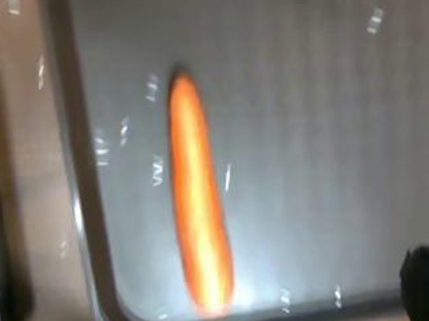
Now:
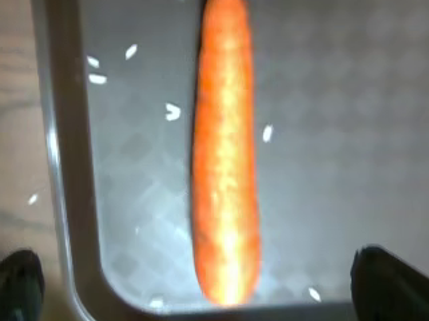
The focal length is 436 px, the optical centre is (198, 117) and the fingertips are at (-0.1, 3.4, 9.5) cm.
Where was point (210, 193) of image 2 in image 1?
[188, 224]
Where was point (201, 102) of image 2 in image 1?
[175, 159]
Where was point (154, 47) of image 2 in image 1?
[139, 125]
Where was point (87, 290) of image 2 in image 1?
[109, 312]
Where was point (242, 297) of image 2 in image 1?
[222, 300]
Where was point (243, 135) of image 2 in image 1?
[206, 179]
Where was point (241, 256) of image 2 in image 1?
[216, 267]
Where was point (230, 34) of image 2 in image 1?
[188, 110]
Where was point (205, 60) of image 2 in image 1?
[174, 130]
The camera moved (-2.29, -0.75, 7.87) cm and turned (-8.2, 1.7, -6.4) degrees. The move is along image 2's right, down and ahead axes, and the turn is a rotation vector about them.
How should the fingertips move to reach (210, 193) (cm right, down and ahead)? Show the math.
Match in image 1: (188, 224)
Lens distortion: small
Without the rotation = (188, 224) rotated by (8.2, -1.7, 6.4) degrees = (167, 157)
Disparity in x = 167 - 210 = -43 px
Pixels from centre = 167 - 198 = -31 px
Depth = (focal length × move right - pixels from centre × move ahead) / disparity = (436 × (-2.29) - (-31) × 7.87) / (-43) = (-998.44 - (-243.97)) / (-43) = -754.47 / (-43) = 17.5 cm
Right of the camera = (x - centre x) × depth / focal length = (210 - 198) × 17.5 / 436 = 0.5 cm
Down from the camera = (y - centre y) × depth / focal length = (193 - 117) × 17.5 / 436 = 3.1 cm
From the fingertips = (right, down, depth) - fingertips = (0.5, 3.1, 17.5) - (-0.1, 3.4, 9.5) = (0.6, -0.3, 8.0) cm
Between the fingers? no
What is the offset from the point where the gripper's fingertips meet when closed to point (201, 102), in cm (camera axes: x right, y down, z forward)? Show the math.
Match in image 1: (175, 159)
Lens distortion: small
Without the rotation = (175, 159) rotated by (8.2, -1.7, 6.4) degrees = (161, 93)
Disparity in x = 161 - 201 = -40 px
Pixels from centre = 161 - 198 = -37 px
Depth = (focal length × move right - pixels from centre × move ahead) / disparity = (436 × (-2.29) - (-37) × 7.87) / (-40) = (-998.44 - (-291.19)) / (-40) = -707.25 / (-40) = 17.7 cm
Right of the camera = (x - centre x) × depth / focal length = (201 - 198) × 17.7 / 436 = 0.1 cm
Down from the camera = (y - centre y) × depth / focal length = (102 - 117) × 17.7 / 436 = -0.6 cm
From the fingertips = (right, down, depth) - fingertips = (0.1, -0.6, 17.7) - (-0.1, 3.4, 9.5) = (0.2, -4.0, 8.2) cm
Between the fingers? no
